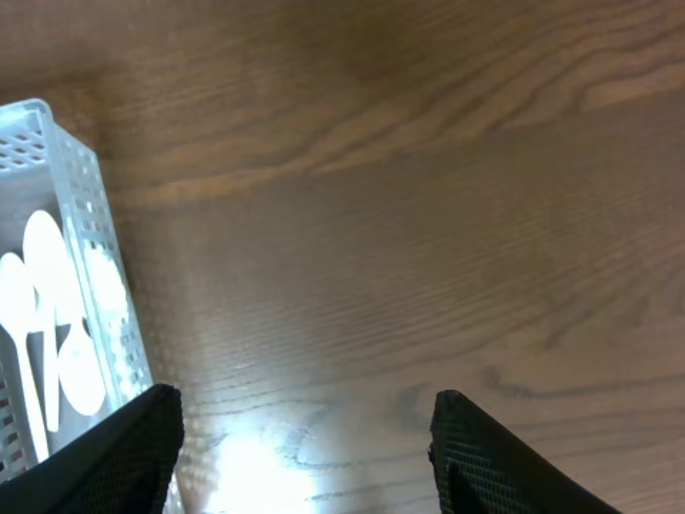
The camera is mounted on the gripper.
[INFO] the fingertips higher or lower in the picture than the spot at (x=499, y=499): Higher.
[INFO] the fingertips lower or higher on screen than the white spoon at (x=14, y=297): Lower.
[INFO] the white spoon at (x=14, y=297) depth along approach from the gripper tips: 9.1 in.
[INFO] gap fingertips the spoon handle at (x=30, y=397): 13.4 in.
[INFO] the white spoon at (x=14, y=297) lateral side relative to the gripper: Left.
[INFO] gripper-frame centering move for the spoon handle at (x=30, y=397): Left 8.3 in / down 6.9 in.
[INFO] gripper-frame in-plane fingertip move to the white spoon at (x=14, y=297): Left 8.7 in / down 4.1 in.
